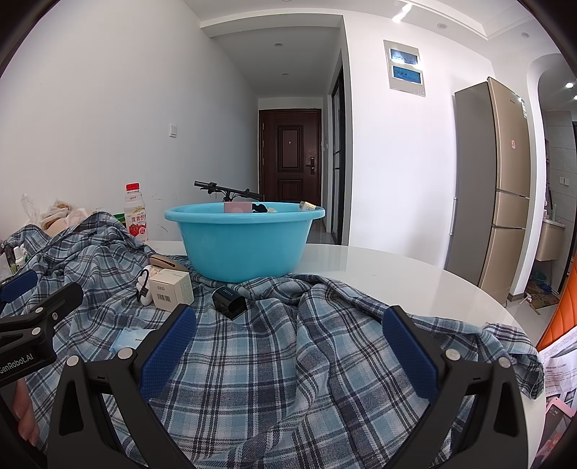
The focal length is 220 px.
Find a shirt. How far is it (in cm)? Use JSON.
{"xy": [289, 361], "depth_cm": 21.1}
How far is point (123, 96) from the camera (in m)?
0.716
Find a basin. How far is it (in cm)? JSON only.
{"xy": [245, 242], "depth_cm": 31.0}
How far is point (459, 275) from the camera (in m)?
1.400
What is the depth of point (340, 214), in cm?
265.3
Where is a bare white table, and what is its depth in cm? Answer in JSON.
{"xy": [397, 278], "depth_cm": 39.5}
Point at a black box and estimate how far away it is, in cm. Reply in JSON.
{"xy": [229, 298], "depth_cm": 28.0}
